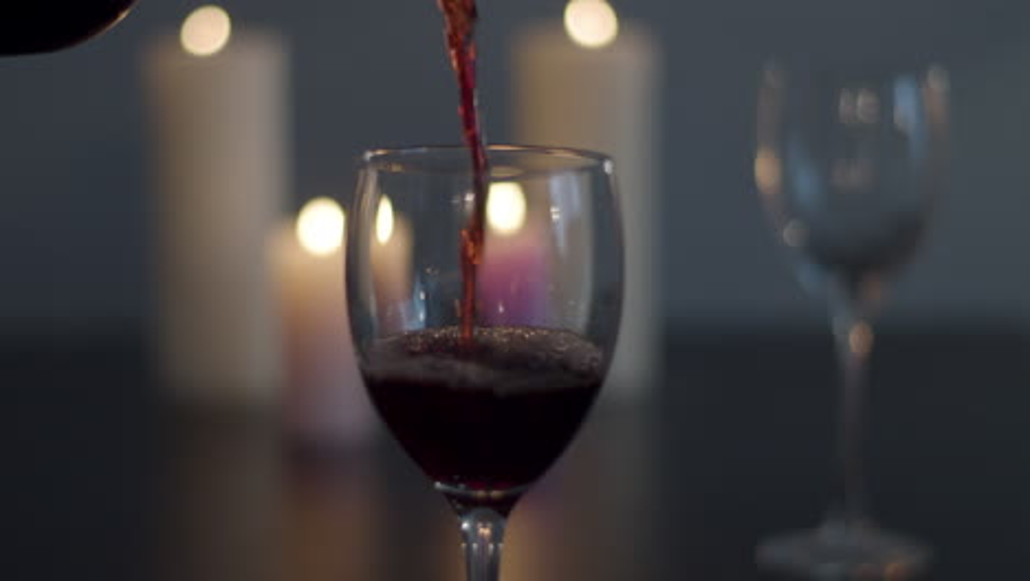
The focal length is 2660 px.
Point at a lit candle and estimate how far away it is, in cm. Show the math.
Position in the image: (318, 329)
Opposite edges: (307, 205), (329, 443)
Size in pixels = √((329 - 307)² + (443 - 205)²) = 239 px
Physical size ≈ 9.8 cm
Depth = focal length × physical size / size in pixels = 2660 × 9.8 / 239 = 109.1 cm
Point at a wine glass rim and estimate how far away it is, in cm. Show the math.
Position in the image: (461, 150)
Opposite edges: (359, 159), (608, 157)
Size in pixels = √((608 - 359)² + (159 - 157)²) = 249 px
Physical size ≈ 7.1 cm
Depth = focal length × physical size / size in pixels = 2660 × 7.1 / 249 = 75.8 cm
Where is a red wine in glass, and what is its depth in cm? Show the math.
Position in the image: (483, 403)
Opposite edges: (375, 403), (593, 399)
Size in pixels = √((593 - 375)² + (403 - 399)²) = 218 px
Physical size ≈ 6.2 cm
Depth = focal length × physical size / size in pixels = 2660 × 6.2 / 218 = 75.7 cm
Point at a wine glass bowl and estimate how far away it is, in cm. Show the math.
Position in the image: (850, 166)
Opposite edges: (844, 282), (859, 69)
Size in pixels = √((859 - 844)² + (282 - 69)²) = 214 px
Physical size ≈ 8.1 cm
Depth = focal length × physical size / size in pixels = 2660 × 8.1 / 214 = 100.7 cm
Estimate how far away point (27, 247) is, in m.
1.468
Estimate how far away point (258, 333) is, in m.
1.152
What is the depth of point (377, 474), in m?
1.033
